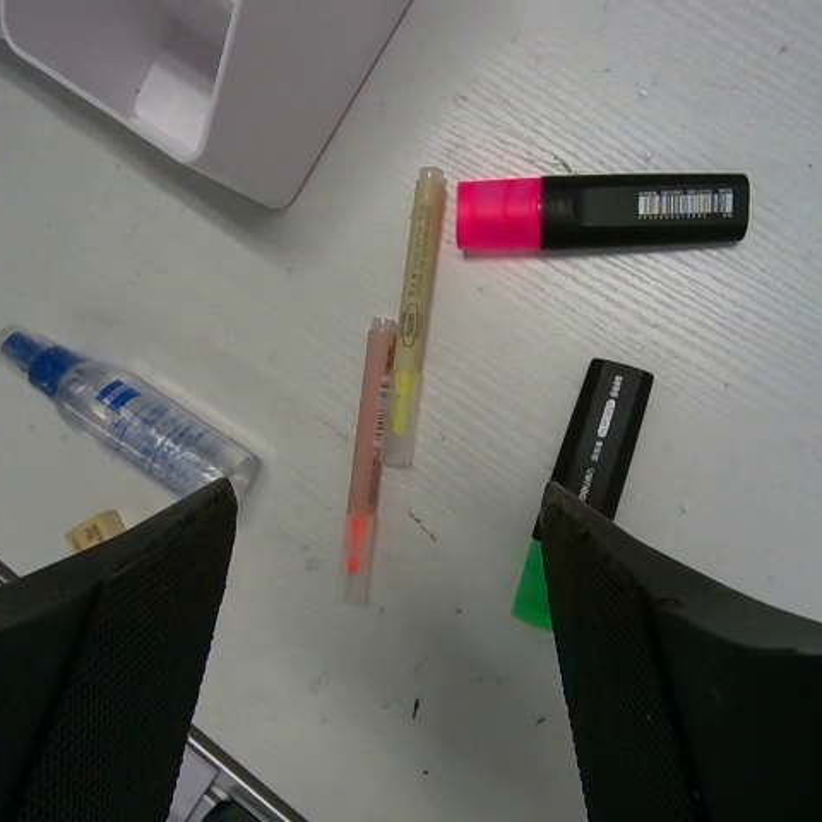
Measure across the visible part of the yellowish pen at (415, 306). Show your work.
Actual size: about 12.1 cm
Endpoints: (395, 467), (433, 168)
Size in pixels = sqrt((433 - 395)^2 + (467 - 168)^2) = 301 px
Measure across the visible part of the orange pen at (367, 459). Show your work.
Actual size: about 12.0 cm
Endpoints: (352, 602), (382, 320)
Size in pixels = sqrt((382 - 352)^2 + (602 - 320)^2) = 284 px
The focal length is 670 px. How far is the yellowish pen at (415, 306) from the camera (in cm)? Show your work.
Distance = focal length * actual size / size in pixels = 670 * 12.1 / 301 = 26.9 cm
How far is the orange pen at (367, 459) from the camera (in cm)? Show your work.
Distance = focal length * actual size / size in pixels = 670 * 12.0 / 284 = 28.3 cm
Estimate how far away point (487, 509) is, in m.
0.27
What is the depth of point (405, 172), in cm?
27.4
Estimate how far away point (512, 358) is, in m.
0.27
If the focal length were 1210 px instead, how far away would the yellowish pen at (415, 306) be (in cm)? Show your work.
Distance = focal length * actual size / size in pixels = 1210 * 12.1 / 301 = 48.6 cm
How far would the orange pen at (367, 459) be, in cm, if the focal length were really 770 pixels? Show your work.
Distance = focal length * actual size / size in pixels = 770 * 12.0 / 284 = 32.5 cm
